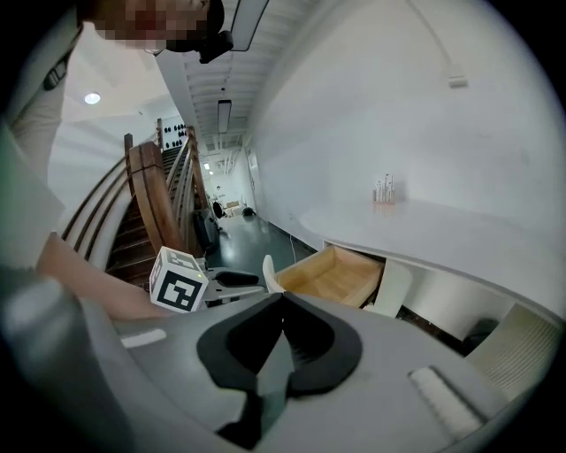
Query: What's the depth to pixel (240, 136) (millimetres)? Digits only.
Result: 3422
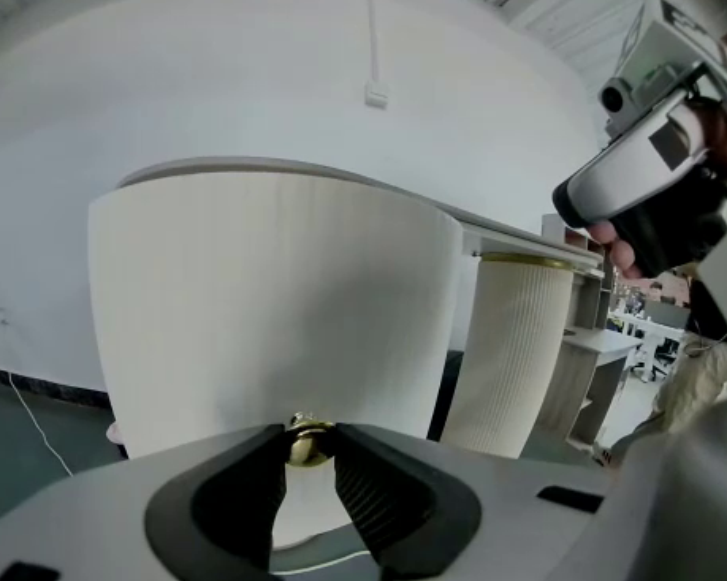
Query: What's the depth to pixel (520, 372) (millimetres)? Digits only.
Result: 602
